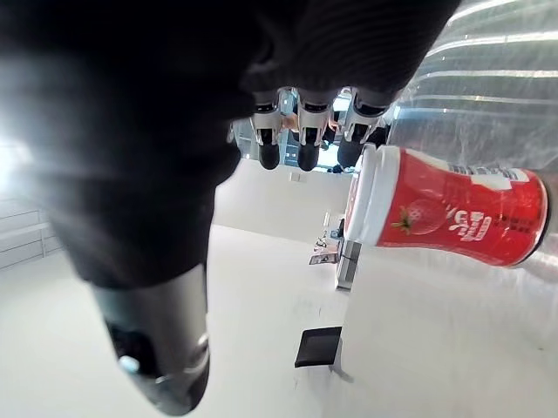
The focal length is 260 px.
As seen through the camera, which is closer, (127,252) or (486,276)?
(127,252)

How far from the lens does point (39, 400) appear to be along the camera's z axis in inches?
39.77

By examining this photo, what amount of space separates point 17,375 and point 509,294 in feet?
5.358

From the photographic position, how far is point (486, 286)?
0.615ft

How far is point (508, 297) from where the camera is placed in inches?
6.45

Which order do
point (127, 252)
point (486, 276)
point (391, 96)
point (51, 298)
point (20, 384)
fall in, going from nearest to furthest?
point (127, 252)
point (391, 96)
point (486, 276)
point (20, 384)
point (51, 298)

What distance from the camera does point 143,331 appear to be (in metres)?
0.066

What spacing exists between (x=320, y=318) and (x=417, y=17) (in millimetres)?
1751

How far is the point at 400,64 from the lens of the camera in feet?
0.237

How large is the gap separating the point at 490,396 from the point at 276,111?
22.0 cm

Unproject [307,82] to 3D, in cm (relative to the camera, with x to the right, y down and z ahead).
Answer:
(1.0, -4.0, 7.7)

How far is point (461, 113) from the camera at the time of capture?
24.8 centimetres

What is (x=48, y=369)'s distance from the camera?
1.121m

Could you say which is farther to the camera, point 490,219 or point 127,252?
point 490,219

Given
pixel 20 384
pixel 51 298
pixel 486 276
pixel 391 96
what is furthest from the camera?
pixel 51 298

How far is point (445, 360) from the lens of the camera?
0.729 feet

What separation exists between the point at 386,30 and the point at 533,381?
0.616 ft

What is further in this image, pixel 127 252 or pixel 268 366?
pixel 268 366

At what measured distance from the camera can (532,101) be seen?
0.520 feet

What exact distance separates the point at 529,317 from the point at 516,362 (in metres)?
0.029

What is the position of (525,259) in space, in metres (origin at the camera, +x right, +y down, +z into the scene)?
(0.139, 0.022, 0.144)

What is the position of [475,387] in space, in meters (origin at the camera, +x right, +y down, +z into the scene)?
(0.141, 0.117, 0.181)
